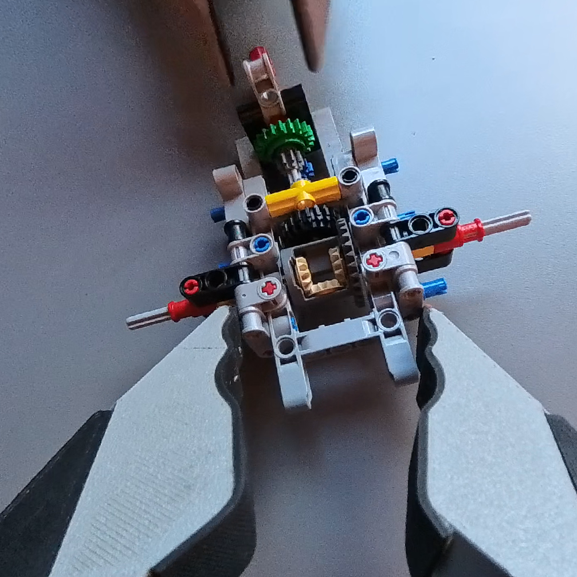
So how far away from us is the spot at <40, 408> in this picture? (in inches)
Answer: 6.9 in
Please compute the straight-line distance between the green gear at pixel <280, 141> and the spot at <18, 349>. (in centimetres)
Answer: 12.7 cm
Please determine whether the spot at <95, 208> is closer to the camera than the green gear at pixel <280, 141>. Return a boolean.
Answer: false
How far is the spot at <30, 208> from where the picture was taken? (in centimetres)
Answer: 21.4 cm
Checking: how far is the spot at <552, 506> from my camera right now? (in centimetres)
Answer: 6.5 cm
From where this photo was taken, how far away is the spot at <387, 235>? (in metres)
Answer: 0.142 m
